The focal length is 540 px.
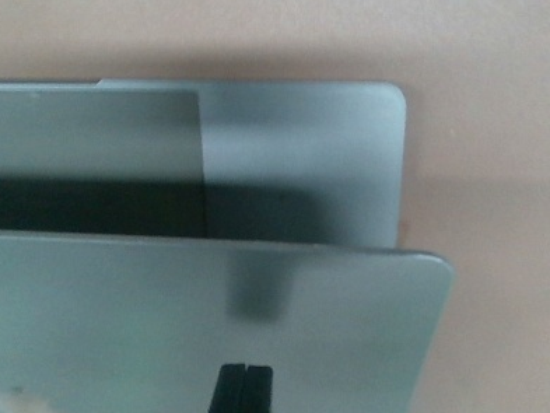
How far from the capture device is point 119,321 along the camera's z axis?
0.165 m

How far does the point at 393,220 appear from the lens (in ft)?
0.744

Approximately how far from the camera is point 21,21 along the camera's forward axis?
0.221 metres

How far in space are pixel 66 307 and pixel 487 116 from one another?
6.83 inches

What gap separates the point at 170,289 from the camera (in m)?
0.157

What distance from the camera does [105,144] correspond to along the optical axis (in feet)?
0.741

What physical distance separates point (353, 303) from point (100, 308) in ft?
0.247

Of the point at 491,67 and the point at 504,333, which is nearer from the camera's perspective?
the point at 491,67

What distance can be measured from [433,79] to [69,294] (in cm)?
15.7

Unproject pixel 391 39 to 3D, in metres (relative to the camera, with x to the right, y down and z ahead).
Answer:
(0.046, -0.066, 0.213)

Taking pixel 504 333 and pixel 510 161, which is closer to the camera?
pixel 510 161

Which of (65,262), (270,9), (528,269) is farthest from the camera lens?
(528,269)

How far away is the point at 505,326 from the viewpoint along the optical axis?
0.826 feet

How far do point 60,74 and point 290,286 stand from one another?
0.469 ft

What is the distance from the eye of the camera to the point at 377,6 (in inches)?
8.22

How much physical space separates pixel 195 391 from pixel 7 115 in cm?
13.8

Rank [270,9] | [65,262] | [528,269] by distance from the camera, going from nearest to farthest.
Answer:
[65,262] < [270,9] < [528,269]

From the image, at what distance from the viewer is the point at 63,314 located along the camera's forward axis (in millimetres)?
165

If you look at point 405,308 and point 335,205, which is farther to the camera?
point 335,205

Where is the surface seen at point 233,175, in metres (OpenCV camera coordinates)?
(-0.017, -0.013, 0.226)

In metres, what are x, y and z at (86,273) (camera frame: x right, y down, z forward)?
(-0.054, 0.019, 0.156)

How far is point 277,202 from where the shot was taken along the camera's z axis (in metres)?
0.228

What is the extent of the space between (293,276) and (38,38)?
153 mm
